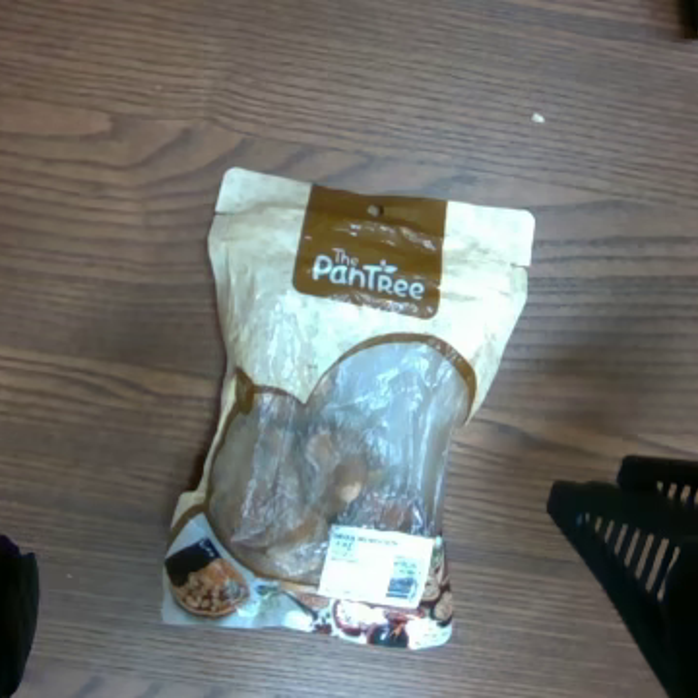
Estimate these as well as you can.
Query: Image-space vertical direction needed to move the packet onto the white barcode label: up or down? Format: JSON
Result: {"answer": "down"}
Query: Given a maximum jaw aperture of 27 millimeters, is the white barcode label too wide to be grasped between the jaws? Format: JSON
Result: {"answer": true}
